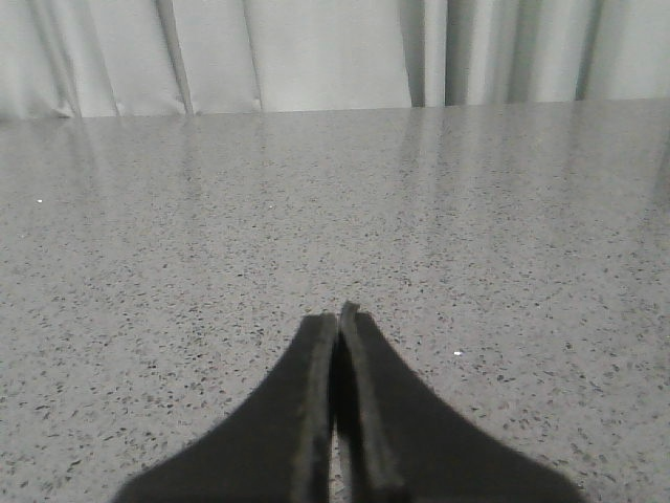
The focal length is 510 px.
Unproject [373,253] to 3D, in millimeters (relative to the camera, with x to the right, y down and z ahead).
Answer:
(23, 15, 317)

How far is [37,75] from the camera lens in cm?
64.3

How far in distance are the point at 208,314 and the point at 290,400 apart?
0.192 m

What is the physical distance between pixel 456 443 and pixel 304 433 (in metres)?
0.020

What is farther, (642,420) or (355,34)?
(355,34)

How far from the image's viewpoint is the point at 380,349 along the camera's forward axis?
0.100m

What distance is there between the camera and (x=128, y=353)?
0.236 meters

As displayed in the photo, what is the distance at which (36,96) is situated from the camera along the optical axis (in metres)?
0.654

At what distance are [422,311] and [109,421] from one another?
14.7cm

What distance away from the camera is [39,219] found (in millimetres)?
378

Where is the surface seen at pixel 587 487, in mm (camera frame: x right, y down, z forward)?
(82, 85, 169)

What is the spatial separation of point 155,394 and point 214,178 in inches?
10.30

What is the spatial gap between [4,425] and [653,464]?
9.34 inches

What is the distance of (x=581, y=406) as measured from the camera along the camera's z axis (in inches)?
7.88

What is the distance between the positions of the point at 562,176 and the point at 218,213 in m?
0.280

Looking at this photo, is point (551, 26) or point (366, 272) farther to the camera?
point (551, 26)

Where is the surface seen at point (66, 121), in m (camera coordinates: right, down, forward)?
(-0.339, -0.135, 0.652)

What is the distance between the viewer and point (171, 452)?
18.6cm

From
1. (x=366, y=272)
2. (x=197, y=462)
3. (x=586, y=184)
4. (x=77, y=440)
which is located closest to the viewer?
(x=197, y=462)

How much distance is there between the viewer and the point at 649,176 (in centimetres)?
42.0

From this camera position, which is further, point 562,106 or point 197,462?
point 562,106

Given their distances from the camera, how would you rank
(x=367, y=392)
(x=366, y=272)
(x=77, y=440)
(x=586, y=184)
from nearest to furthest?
1. (x=367, y=392)
2. (x=77, y=440)
3. (x=366, y=272)
4. (x=586, y=184)

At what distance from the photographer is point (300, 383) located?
86mm
